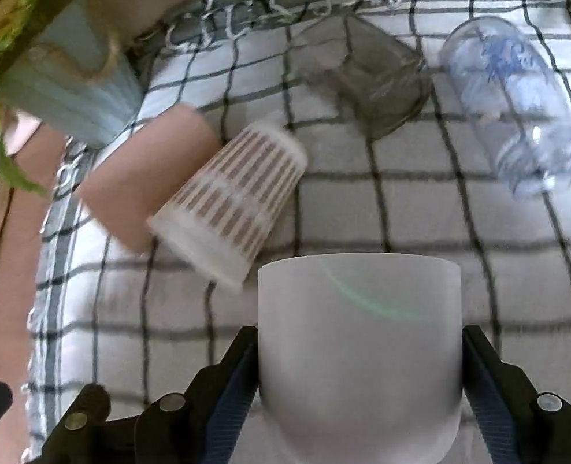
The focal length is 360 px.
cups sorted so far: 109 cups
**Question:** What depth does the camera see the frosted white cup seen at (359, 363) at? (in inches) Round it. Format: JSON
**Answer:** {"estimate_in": 3}

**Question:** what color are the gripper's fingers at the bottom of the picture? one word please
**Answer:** black

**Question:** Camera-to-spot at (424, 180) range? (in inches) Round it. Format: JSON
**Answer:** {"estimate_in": 9}

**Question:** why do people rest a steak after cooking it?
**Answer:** resting helps the meat hold on to its juices when you slice it.

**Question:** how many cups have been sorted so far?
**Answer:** 109 cups have been sorted so far.

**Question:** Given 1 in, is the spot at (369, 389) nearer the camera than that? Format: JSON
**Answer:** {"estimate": false}

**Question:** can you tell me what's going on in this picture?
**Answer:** a black gripper is at a smooth white cup-like object over a checked cloth, with several other cups lying or standing further back.

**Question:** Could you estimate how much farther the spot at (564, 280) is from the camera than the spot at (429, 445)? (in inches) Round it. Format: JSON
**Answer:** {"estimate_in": 3}

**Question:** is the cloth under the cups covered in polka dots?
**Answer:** no, the cloth has a checked pattern of dark lines on a light background.

